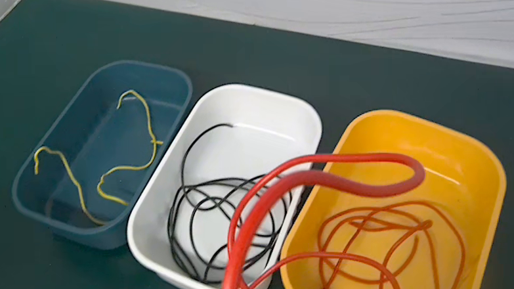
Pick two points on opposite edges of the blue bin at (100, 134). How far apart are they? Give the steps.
Actual size ≈ 25.9 cm
Edge pixels: (58, 236), (138, 62)
Apparent size = √((138 - 58)² + (236 - 62)²) = 192 px
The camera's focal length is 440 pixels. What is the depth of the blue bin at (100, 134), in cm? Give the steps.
Depth = focal length · actual size / apparent size = 440 · 25.9 / 192 = 59.4 cm
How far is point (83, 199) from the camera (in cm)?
57.6
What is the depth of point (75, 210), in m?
0.566
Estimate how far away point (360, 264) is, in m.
0.472
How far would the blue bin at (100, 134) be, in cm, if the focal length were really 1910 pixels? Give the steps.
Depth = focal length · actual size / apparent size = 1910 · 25.9 / 192 = 257.7 cm
